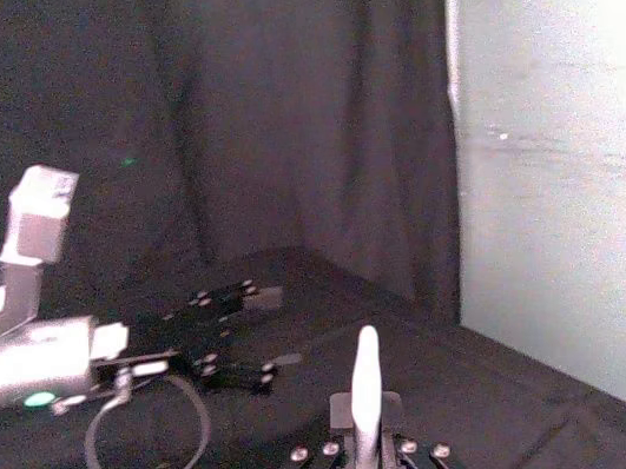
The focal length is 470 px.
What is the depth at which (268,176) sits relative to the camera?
845 mm

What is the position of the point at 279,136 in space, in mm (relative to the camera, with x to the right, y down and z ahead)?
(-58, -175, 826)

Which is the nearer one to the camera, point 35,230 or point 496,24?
point 35,230

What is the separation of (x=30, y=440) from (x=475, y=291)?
767mm

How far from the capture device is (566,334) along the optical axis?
774 millimetres

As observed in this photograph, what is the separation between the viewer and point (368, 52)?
80.3 cm

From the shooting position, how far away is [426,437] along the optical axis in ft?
1.300

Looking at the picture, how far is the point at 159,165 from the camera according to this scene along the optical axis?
0.761 meters

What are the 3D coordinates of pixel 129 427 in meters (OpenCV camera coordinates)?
(-0.178, 0.187, 0.455)

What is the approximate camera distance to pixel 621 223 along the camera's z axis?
2.139ft

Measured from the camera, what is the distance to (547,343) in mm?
811

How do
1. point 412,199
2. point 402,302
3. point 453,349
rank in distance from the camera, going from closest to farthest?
point 453,349, point 402,302, point 412,199

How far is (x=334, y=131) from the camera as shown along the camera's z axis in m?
0.839

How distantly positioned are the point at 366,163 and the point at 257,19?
1.020 feet

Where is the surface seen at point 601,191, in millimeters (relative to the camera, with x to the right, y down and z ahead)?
(428, -64, 665)

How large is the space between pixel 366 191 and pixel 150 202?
1.274 feet

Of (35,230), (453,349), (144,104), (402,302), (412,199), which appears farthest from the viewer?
(412,199)

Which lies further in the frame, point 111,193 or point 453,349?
point 111,193

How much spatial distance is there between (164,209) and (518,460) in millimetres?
629

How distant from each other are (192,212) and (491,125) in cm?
54.1

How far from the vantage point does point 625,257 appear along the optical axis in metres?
0.660

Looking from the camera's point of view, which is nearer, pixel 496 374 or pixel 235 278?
pixel 496 374

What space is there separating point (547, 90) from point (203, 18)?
544 mm
